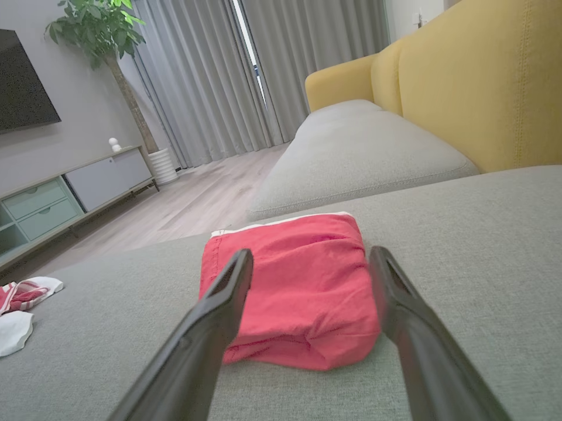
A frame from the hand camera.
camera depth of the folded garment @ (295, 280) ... 242 mm
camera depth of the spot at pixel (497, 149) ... 559 mm
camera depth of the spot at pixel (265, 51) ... 3518 mm
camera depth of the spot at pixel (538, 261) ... 223 mm
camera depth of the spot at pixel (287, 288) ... 242 mm
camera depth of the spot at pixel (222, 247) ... 306 mm
